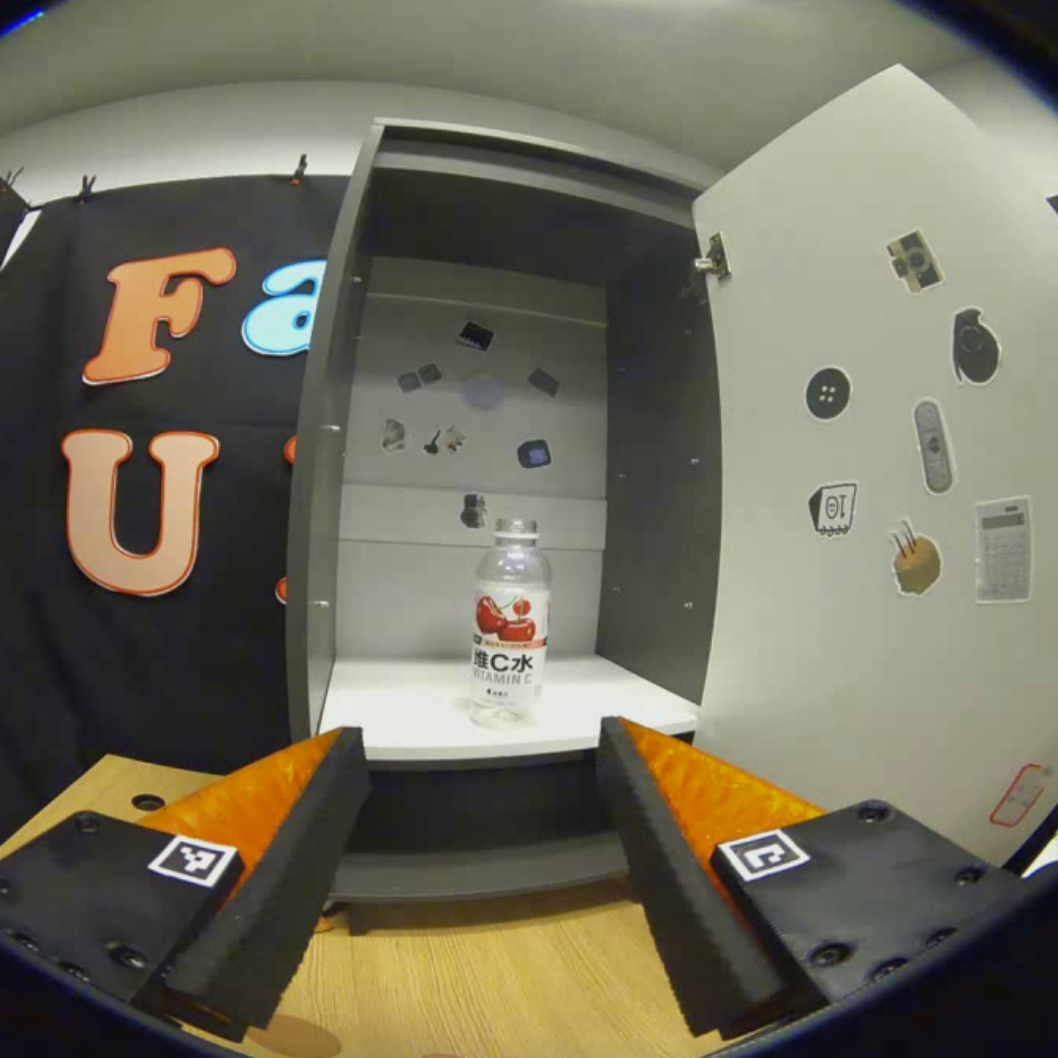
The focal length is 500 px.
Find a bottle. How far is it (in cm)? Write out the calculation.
Location: (511, 603)
Opposite edges: (472, 621), (548, 624)
Size in the image = √((548 − 472)² + (624 − 621)²) = 76 px
Physical size ≈ 6.3 cm
Depth = focal length × physical size / size in the image = 500 × 6.3 / 76 = 41.4 cm
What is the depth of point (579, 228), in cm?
50.4
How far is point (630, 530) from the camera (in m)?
0.602
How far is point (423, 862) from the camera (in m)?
0.391
